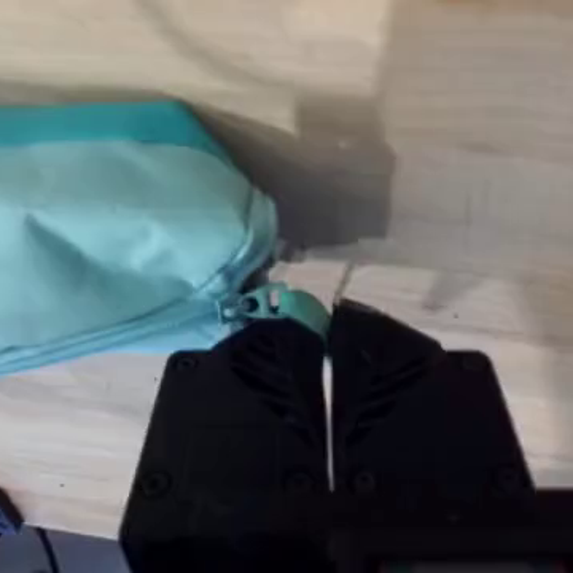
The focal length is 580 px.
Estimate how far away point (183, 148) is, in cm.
18.8
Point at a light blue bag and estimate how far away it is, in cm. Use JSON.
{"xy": [42, 236], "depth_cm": 15.9}
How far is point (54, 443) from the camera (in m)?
0.37
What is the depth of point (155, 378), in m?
0.31
